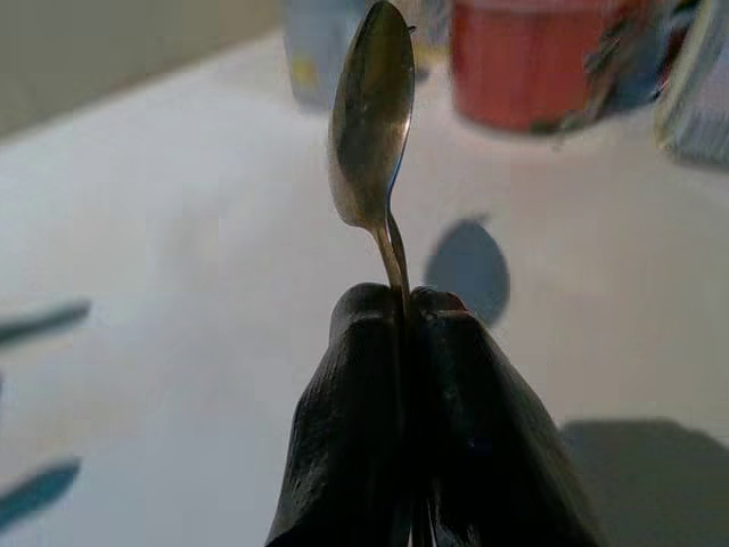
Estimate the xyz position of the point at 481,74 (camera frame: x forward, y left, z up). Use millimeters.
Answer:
(283, -72, 119)

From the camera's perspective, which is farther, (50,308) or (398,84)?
(50,308)

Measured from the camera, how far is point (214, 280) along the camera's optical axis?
218 mm

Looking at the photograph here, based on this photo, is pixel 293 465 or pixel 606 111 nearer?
pixel 293 465

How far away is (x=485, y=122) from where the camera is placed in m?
0.301

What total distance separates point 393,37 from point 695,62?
0.708 ft

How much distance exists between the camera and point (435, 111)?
34.9cm

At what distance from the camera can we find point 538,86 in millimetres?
269

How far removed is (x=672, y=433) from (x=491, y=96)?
212 mm

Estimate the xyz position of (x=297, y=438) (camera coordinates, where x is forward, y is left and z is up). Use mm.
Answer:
(65, 9, -24)

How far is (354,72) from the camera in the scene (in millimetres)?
114

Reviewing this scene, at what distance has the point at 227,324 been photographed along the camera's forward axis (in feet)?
0.645

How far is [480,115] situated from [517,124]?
0.026 metres

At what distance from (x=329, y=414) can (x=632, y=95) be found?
0.341 meters

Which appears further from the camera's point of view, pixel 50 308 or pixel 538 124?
pixel 538 124

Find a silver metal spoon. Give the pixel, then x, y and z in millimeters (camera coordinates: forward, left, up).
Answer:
(375,127), at (113, -3, 34)

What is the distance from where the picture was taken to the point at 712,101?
0.780 feet

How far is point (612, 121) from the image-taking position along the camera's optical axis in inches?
12.49
